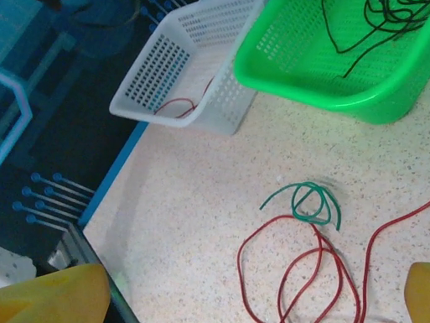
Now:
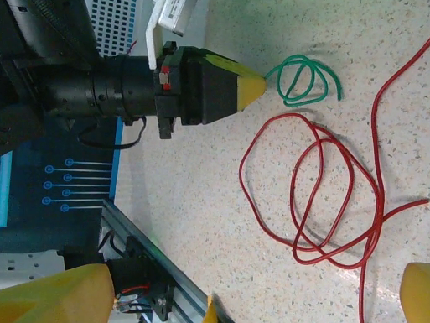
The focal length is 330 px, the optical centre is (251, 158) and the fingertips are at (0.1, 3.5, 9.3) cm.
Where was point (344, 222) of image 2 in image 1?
out of view
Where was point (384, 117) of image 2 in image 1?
[378, 248]
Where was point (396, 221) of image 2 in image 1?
out of view
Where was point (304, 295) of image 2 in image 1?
out of view
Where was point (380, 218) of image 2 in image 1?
out of view
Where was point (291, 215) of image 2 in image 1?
[277, 303]
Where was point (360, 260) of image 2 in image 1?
out of view
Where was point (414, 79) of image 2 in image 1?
[407, 229]
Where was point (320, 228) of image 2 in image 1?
[300, 322]
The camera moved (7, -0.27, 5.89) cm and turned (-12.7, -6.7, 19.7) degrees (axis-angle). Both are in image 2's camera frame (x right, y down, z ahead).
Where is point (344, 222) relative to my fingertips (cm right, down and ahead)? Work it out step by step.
Match in image 1: out of view, so can't triangulate
Depth ≈ 27.4 cm
Right of the camera = (x − centre x) × depth ÷ focal length = (344 − 251) × 27.4 ÷ 330 = 7.7 cm
Down from the camera = (y − centre y) × depth ÷ focal length = (222 − 158) × 27.4 ÷ 330 = 5.3 cm
From the fingertips = (right, down, depth) − fingertips = (7.7, 5.3, 27.4) − (0.1, 3.5, 9.3) = (7.6, 1.8, 18.1) cm
Is that point where the fingertips would close? no
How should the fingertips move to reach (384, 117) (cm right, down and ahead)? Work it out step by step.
Match in image 1: (378, 248)
Lens distortion: small
Without the rotation = (378, 248) rotated by (12.7, 6.7, -19.7) degrees = (432, 121)
Shift in x = 432 − 384 = 48 px
Pixels from centre = 432 − 251 = 181 px
Depth = (focal length × move right − pixels from centre × move ahead) ÷ shift = (330 × 7 − 181 × 5.89) ÷ 48 = (2310 − 1066.09) ÷ 48 = 1243.91 ÷ 48 = 25.9 cm
Right of the camera = (x − centre x) × depth ÷ focal length = (384 − 251) × 25.9 ÷ 330 = 10.4 cm
Down from the camera = (y − centre y) × depth ÷ focal length = (117 − 158) × 25.9 ÷ 330 = -3.2 cm
From the fingertips = (right, down, depth) − fingertips = (10.4, -3.2, 25.9) − (0.1, 3.5, 9.3) = (10.3, -6.7, 16.6) cm
Is that point where the fingertips would close? no
